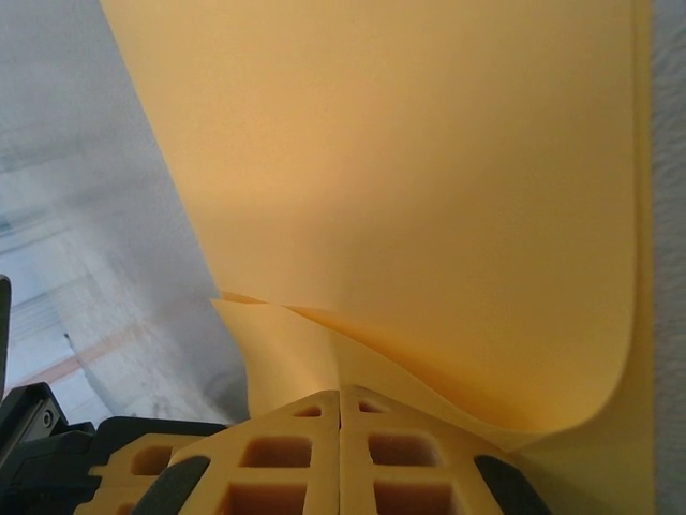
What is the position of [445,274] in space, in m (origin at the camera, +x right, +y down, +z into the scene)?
(0.015, 0.003, 0.060)

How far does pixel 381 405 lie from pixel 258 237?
43 mm

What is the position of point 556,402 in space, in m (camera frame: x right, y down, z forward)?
(0.028, 0.019, 0.054)

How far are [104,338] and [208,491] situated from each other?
1.069 feet

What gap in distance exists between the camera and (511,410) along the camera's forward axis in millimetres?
60

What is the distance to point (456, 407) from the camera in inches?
2.71

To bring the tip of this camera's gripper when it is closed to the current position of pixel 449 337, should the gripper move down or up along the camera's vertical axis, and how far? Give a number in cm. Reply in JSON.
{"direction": "up", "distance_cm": 2.1}

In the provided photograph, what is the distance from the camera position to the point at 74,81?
13.2 centimetres

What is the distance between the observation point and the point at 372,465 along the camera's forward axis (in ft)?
0.202

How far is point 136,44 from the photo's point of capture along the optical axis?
0.306 feet

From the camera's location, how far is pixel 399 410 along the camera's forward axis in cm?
7.9

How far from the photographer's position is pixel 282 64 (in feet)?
0.211

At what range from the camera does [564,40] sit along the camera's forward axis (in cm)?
3.8

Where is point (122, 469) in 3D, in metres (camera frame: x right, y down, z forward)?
(-0.060, 0.059, 0.116)

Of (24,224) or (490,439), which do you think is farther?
(24,224)

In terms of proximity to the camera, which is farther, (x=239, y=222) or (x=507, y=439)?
(x=239, y=222)

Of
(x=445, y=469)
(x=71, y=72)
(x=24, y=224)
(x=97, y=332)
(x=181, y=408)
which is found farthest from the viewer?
(x=24, y=224)

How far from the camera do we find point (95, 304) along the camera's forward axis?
0.949 feet

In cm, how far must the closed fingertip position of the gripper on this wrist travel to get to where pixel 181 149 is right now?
7.0

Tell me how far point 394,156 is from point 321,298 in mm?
36

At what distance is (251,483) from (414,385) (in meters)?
0.031

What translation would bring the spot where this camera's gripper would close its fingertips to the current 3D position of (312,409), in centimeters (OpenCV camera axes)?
(-0.6, -0.4, -1.2)

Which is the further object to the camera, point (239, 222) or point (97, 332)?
point (97, 332)

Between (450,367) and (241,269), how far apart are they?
5.7 cm

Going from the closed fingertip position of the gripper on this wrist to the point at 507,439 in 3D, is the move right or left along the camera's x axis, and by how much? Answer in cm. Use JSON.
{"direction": "right", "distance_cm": 2.4}

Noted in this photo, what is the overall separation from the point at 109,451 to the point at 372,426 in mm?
91

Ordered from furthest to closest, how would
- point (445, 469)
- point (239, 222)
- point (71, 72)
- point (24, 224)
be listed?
1. point (24, 224)
2. point (71, 72)
3. point (239, 222)
4. point (445, 469)
